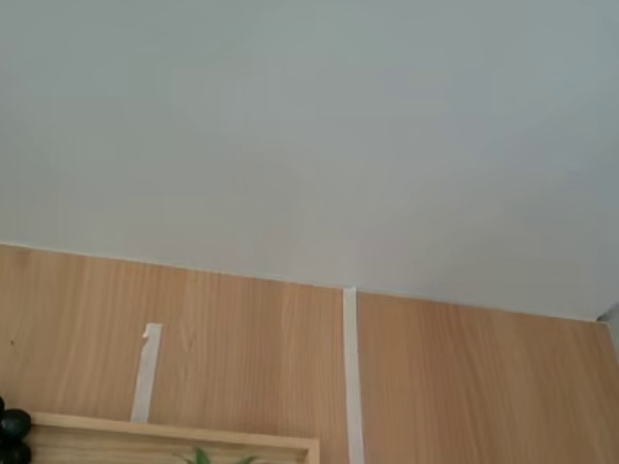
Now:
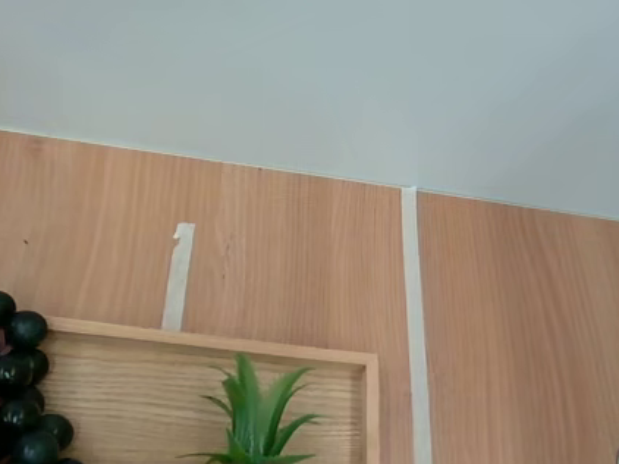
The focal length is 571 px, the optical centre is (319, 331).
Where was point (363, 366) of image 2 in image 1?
[306, 450]
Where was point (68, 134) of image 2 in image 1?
[51, 246]
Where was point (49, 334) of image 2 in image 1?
[32, 427]
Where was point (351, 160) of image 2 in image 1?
[298, 267]
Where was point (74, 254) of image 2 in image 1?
[54, 353]
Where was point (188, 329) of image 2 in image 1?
[154, 420]
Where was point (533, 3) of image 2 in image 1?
[435, 159]
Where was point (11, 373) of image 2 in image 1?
out of view
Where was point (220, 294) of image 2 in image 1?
[183, 387]
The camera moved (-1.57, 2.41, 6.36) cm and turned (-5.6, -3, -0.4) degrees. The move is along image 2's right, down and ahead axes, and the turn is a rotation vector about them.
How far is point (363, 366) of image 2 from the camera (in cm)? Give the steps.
In image 1: (306, 450)
Lens distortion: small
Without the rotation = (306, 450) rotated by (5.6, 3, 0.4) degrees = (335, 393)
Disparity in x = 335 - 363 = -28 px
Pixels from centre = 335 - 319 = 16 px
Depth = (focal length · move right - pixels from centre · move ahead) / disparity = (571 · (-1.57) - 16 · 6.36) / (-28) = (-896.47 - 101.76) / (-28) = -998.23 / (-28) = 35.7 cm
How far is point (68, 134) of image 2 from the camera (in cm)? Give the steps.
In image 1: (51, 246)
Lens distortion: small
Without the rotation = (51, 246) rotated by (5.6, 3, 0.4) degrees = (83, 189)
Disparity in y = 189 - 134 = 55 px
Pixels from centre = 189 - 331 = -142 px
Depth = (focal length · move down - pixels from centre · move ahead) / disparity = (571 · 2.41 - (-142) · 6.36) / 55 = (1376.11 - (-903.12)) / 55 = 2279.23 / 55 = 41.4 cm
